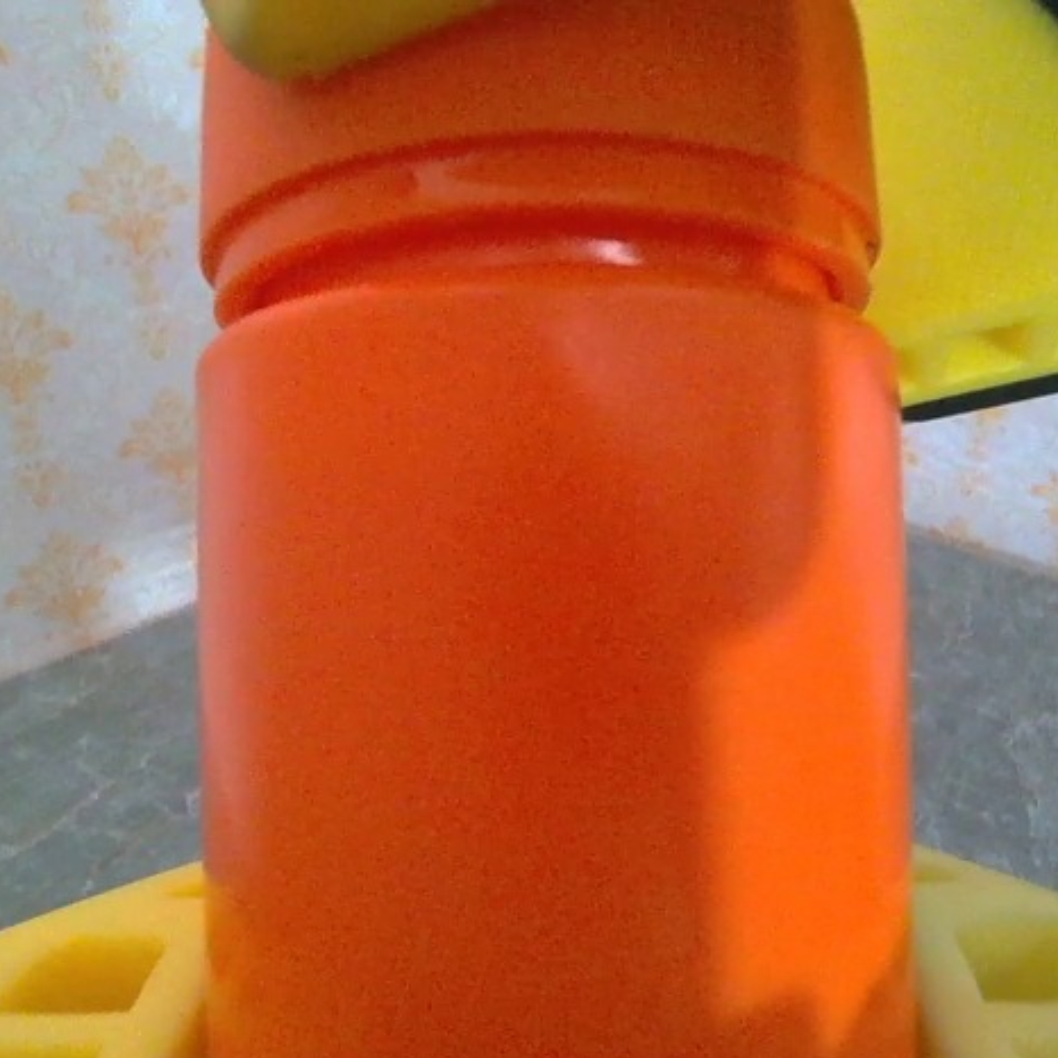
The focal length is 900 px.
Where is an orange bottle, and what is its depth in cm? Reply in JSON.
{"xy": [555, 602], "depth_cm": 4.9}
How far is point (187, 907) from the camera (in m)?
0.07
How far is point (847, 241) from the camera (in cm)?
6.1
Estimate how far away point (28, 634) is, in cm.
46.4
